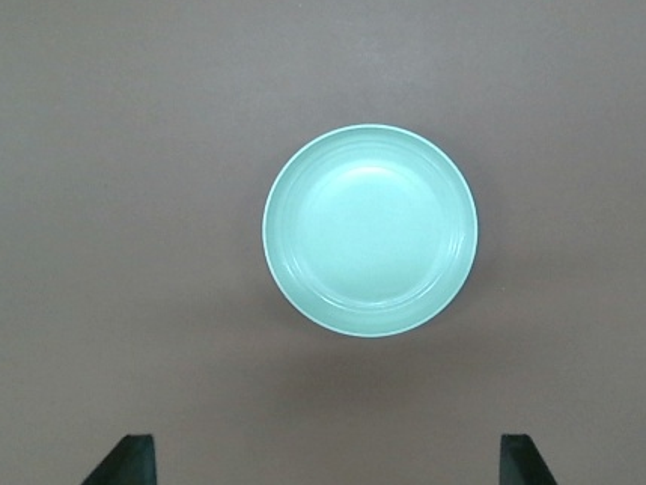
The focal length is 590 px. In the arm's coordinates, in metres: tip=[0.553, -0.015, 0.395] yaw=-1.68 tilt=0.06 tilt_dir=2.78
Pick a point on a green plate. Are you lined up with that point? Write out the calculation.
Green plate: pixel (369, 211)
Where the gripper would land: (361, 232)
Gap right in the picture ≈ 0.008 m
Gap up in the picture ≈ 0.019 m
Picture right, in the arm's axes = (cos(yaw), sin(yaw)) = (cos(-1.68), sin(-1.68)) = (-0.109, -0.994)
Picture up, in the arm's axes = (-sin(yaw), cos(yaw)) = (0.994, -0.109)
Move = gap right × picture right + gap up × picture up = 0.008 × (-0.109, -0.994) + 0.019 × (0.994, -0.109) = (0.018, -0.010) m
New position = tip + move = (0.553, -0.015) + (0.018, -0.010) = (0.571, -0.025) m
Length of the move = √(0.018² + (-0.010)²) = 0.021 m
Lined up (within 0.02 m)? 0.021 ≥ 0.02, so no
